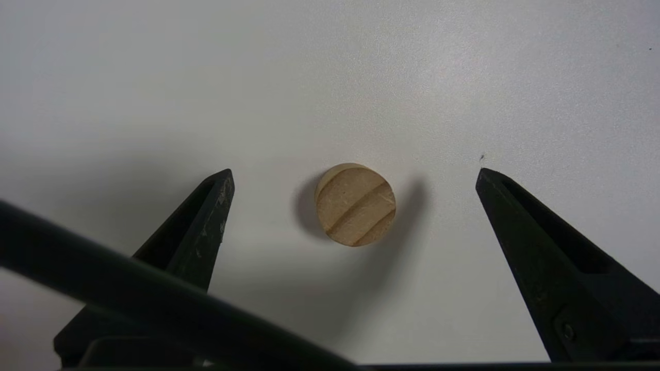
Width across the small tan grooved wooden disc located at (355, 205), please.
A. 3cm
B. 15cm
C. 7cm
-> A
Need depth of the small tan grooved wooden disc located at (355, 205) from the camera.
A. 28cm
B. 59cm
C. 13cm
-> C
